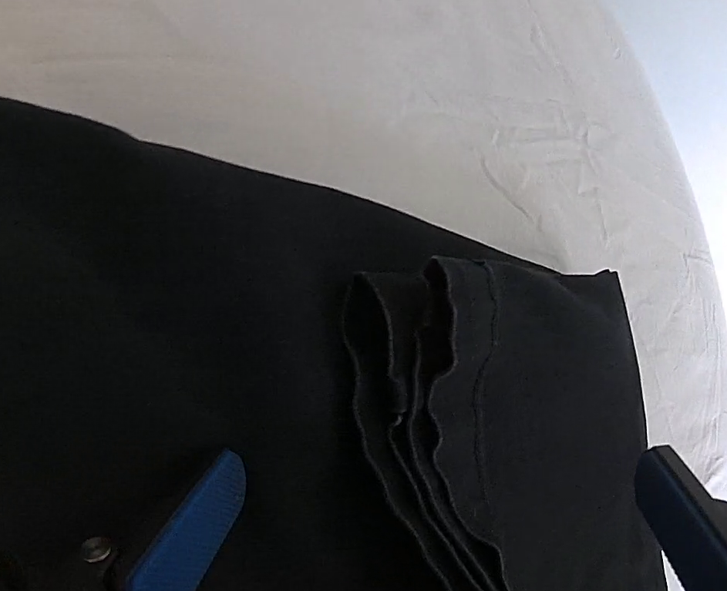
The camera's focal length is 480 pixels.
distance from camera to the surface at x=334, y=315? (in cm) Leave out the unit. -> 14.4
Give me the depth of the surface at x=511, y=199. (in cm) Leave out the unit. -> 24.0
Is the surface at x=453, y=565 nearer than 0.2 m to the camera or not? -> yep
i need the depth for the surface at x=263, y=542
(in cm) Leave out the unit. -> 11.3
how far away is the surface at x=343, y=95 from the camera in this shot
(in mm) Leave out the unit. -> 202
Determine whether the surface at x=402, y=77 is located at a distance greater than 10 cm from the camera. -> yep
